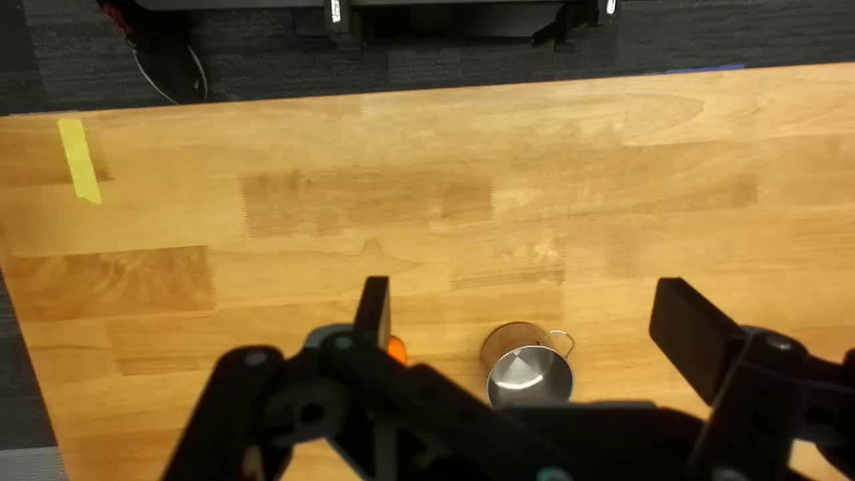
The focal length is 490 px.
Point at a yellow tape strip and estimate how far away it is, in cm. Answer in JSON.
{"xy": [72, 134], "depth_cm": 51.0}
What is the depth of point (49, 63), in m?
1.266
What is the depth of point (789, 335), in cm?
58.5
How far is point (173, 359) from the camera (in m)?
0.577
